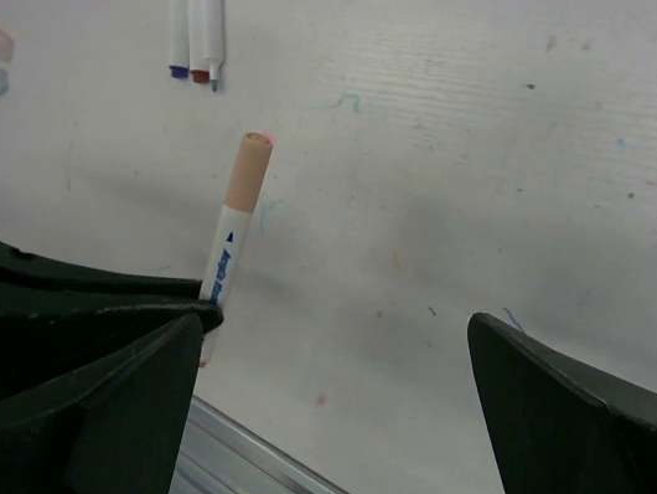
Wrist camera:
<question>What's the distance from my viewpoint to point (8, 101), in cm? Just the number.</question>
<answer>48.2</answer>
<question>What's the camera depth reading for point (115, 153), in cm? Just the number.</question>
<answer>39.4</answer>
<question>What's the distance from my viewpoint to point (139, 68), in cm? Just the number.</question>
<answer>37.1</answer>
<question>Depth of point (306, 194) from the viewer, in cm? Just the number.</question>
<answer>29.6</answer>
